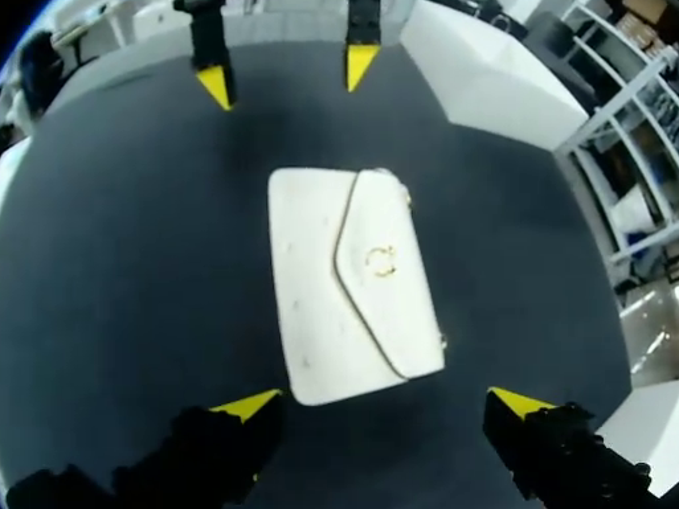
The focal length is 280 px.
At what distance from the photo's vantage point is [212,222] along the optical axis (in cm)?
28.8

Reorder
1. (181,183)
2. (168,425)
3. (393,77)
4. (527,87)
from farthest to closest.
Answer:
(393,77), (527,87), (181,183), (168,425)

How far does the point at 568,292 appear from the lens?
1.103 ft

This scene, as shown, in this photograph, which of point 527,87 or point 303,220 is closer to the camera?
point 303,220

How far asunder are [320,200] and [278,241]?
5.4 centimetres

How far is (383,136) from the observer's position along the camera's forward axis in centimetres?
38.4

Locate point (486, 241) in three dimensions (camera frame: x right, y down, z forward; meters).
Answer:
(0.194, -0.022, 0.340)

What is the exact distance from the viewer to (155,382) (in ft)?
0.692

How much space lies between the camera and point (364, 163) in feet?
1.164

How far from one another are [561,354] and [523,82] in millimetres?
449

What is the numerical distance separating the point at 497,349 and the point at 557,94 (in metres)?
0.495

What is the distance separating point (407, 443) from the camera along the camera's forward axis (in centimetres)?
22.3

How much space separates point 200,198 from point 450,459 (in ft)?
1.310

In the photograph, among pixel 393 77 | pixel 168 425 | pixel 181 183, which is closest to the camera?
pixel 168 425

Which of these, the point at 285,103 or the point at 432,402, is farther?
the point at 285,103

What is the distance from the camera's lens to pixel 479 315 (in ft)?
0.960

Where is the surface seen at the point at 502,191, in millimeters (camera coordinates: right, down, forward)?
(255, -110, 390)

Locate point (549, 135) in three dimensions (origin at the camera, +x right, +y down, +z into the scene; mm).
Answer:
(435, -281, 445)

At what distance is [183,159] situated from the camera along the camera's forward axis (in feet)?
1.040

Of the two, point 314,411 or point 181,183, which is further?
point 181,183

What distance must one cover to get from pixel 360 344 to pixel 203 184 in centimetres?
25.9

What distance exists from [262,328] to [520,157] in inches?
21.02

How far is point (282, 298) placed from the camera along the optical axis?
20.8 cm
